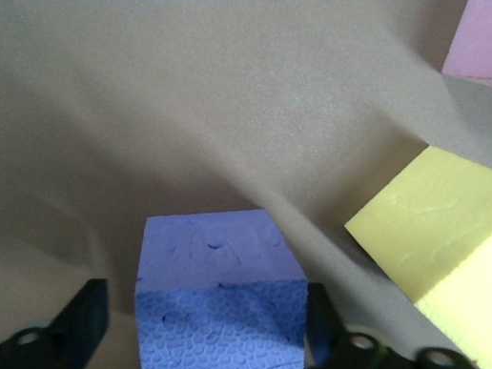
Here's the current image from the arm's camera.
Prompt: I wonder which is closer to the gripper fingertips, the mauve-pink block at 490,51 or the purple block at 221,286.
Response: The purple block is nearest.

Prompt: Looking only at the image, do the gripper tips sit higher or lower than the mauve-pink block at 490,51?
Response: In the image, the gripper tips appear lower than the mauve-pink block at 490,51.

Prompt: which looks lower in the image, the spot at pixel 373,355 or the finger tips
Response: In the image, the spot at pixel 373,355 appears lower than the finger tips.

